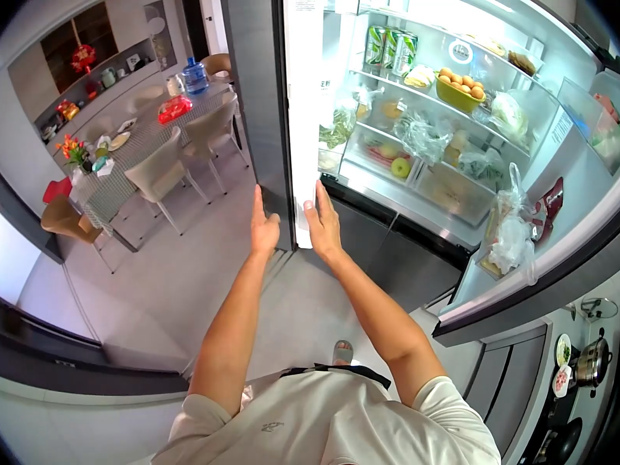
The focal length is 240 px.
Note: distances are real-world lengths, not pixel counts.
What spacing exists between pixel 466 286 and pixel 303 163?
649 millimetres

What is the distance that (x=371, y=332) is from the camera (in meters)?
0.418

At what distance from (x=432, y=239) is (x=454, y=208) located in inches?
6.20

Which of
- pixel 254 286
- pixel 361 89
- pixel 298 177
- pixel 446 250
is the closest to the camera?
pixel 254 286

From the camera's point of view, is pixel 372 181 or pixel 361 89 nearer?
pixel 361 89

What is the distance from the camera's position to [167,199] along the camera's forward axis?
1.972m

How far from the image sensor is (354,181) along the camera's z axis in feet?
3.150

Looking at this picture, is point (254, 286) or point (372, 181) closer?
point (254, 286)

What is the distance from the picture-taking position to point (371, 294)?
425 mm

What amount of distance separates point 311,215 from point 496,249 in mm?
375

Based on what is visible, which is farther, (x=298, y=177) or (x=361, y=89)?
(x=361, y=89)

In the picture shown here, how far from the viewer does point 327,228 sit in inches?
18.62

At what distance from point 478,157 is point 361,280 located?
0.609 m

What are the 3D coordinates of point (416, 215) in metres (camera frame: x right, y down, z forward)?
(0.430, -0.070, 0.887)

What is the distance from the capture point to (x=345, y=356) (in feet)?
4.256

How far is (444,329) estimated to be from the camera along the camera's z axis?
1.971ft

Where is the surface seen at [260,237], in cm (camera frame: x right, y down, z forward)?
(-10.4, 1.1, 49.2)

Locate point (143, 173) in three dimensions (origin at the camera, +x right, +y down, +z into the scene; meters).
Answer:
(-1.078, -0.389, 1.231)

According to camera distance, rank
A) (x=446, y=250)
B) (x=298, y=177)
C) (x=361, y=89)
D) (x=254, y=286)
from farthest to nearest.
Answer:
(x=446, y=250), (x=361, y=89), (x=298, y=177), (x=254, y=286)

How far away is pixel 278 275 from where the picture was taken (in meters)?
1.588

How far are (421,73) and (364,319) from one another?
81.9cm

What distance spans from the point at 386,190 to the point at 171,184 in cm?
140.6

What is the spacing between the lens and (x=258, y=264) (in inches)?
18.66
